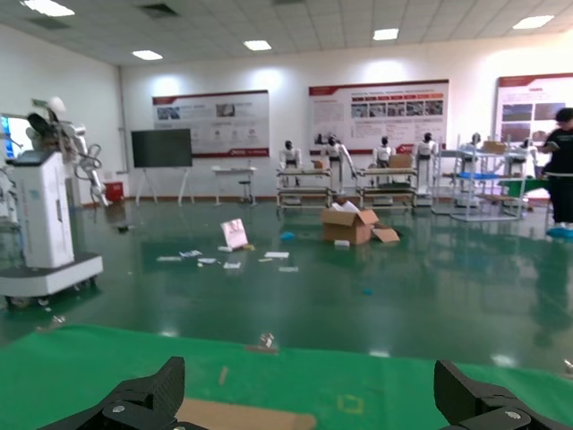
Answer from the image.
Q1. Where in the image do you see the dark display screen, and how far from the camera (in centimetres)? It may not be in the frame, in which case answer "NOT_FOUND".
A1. 160,149, 850 centimetres

